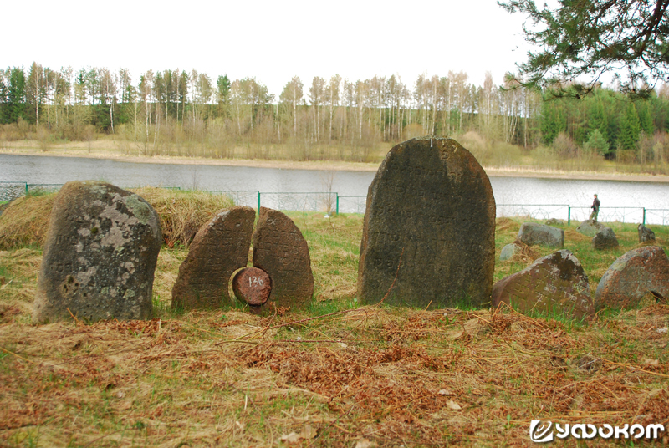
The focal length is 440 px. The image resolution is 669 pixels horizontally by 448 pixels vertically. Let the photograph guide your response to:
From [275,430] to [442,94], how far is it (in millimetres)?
62555

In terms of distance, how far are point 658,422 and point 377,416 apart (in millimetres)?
1780

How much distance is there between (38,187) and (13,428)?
11008mm

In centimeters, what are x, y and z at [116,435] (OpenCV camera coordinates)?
(-125, 121, 255)

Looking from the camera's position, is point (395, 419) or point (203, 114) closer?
point (395, 419)

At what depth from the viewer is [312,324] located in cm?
462

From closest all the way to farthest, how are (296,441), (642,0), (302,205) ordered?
(296,441), (642,0), (302,205)

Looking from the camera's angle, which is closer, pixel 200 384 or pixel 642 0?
pixel 200 384

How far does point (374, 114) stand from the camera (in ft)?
190

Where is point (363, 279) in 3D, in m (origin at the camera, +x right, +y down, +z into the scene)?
(0.36, 0.69, 5.50)

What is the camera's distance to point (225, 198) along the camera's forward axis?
11.1 meters

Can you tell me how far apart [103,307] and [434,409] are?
127 inches

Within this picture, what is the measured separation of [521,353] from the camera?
13.1 ft

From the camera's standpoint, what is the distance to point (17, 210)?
8812mm

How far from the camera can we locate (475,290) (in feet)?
18.3

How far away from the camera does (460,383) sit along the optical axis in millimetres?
3414

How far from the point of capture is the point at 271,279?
530 cm

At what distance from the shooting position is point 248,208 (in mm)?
5137

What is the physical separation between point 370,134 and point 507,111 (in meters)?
24.1

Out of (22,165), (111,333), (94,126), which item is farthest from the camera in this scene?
(94,126)

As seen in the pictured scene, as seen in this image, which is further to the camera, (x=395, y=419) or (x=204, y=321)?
(x=204, y=321)

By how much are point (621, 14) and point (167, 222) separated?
32.6ft

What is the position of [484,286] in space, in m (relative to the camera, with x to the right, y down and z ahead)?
(1.89, 0.78, 5.59)
